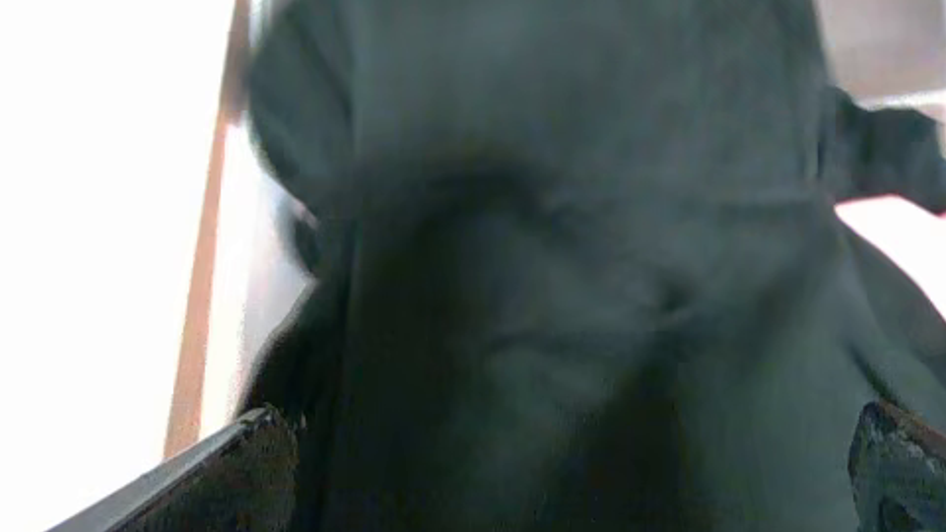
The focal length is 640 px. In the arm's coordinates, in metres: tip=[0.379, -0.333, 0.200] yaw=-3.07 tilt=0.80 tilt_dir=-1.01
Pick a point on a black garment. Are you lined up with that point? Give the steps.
Black garment: at (572, 154)
Where the gripper would land, going straight down: (714, 402)
Offset right in the picture ≈ -0.046 m
Offset up in the picture ≈ 0.085 m
Picture right, in the arm's axes = (cos(yaw), sin(yaw)) = (cos(-3.07), sin(-3.07)) = (-0.997, -0.072)
Picture up, in the arm's axes = (-sin(yaw), cos(yaw)) = (0.072, -0.997)
Move = offset right * picture right + offset up * picture up = -0.046 * (-0.997, -0.072) + 0.085 * (0.072, -0.997) = (0.052, -0.081) m
Target = tip + move = (0.379, -0.333) + (0.052, -0.081) = (0.431, -0.414) m
Length of the move = sqrt(0.052^2 + (-0.081)^2) = 0.096 m
Lined up (within 0.02 m)? 0.096 >= 0.02, so no
